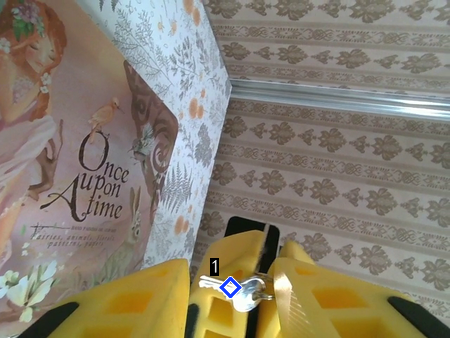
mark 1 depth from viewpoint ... 10.0 cm
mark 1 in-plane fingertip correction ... left by 0.1 cm, then down by 1.1 cm
